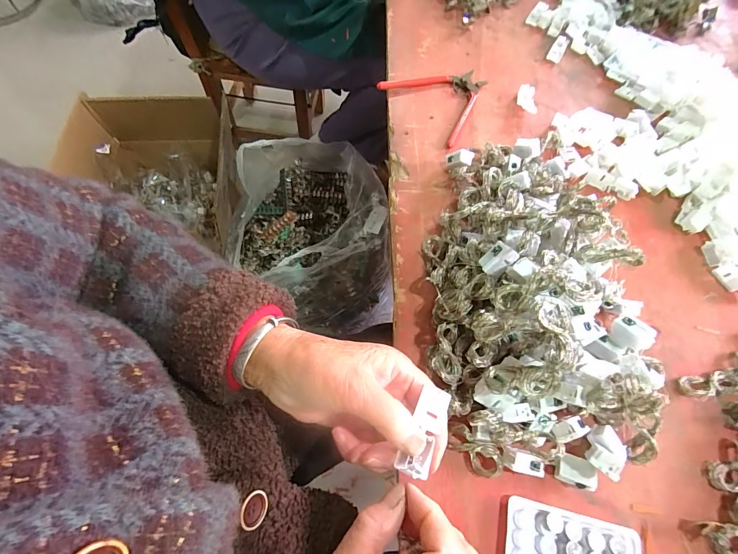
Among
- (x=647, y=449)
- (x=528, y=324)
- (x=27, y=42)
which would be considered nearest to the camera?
(x=528, y=324)

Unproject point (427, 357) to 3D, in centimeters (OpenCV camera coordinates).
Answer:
(5.0, 6.8, 29.9)

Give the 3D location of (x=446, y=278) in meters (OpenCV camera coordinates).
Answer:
(0.071, 0.001, 0.321)

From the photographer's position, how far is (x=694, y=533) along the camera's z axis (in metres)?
0.26

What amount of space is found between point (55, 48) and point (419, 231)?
1.81 meters

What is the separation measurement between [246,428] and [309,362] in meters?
0.12

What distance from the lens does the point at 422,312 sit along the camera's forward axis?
1.068ft

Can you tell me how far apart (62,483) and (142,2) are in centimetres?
194.3

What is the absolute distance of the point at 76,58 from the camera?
135.5cm

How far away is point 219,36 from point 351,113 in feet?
1.10

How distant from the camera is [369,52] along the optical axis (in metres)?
0.69

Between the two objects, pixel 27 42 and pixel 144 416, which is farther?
pixel 27 42

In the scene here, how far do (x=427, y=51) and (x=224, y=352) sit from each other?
1.706 feet

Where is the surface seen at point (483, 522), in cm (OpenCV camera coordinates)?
(8.4, 18.0, 25.7)

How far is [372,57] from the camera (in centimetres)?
68.7

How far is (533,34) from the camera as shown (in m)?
0.57

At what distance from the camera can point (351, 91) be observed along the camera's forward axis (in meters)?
0.85

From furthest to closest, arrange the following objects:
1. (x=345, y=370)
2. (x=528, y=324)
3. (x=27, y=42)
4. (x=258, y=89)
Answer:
(x=27, y=42) → (x=258, y=89) → (x=528, y=324) → (x=345, y=370)

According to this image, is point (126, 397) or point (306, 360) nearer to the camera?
point (126, 397)

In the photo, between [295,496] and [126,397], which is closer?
[126,397]

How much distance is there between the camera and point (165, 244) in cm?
26.4

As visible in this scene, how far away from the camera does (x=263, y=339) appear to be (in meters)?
0.23

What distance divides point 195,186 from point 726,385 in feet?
3.48
